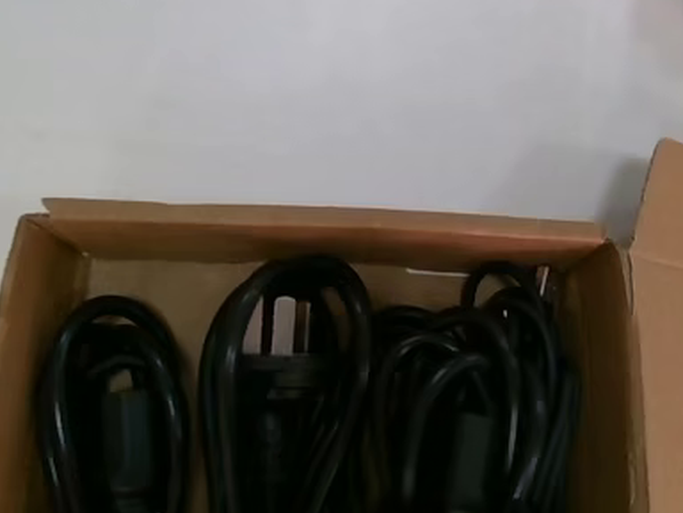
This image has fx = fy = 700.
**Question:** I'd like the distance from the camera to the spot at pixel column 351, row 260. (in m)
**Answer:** roughly 0.252 meters

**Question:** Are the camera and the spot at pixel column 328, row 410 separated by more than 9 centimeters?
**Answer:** yes

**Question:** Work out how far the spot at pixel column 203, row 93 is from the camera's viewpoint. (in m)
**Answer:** roughly 0.274 meters

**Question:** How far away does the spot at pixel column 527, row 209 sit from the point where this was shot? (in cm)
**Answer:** roughly 27.5 centimeters

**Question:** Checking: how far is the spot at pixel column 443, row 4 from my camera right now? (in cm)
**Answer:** roughly 28.9 centimeters

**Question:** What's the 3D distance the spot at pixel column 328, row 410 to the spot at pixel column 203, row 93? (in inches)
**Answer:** roughly 5.2 inches

